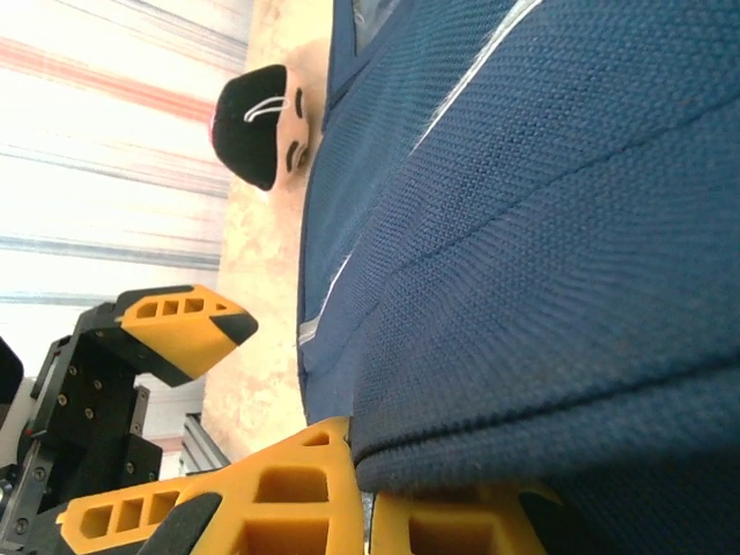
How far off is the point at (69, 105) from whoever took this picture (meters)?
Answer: 0.574 m
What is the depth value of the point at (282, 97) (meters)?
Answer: 0.417 m
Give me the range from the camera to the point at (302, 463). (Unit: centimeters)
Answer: 7.2 cm
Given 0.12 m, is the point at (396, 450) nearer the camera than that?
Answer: yes
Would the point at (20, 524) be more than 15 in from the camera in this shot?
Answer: no
